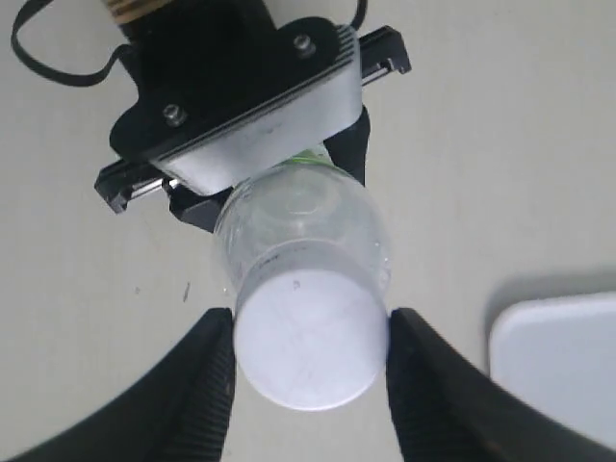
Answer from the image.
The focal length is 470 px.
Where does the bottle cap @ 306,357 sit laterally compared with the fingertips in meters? Approximately 0.002m to the left.
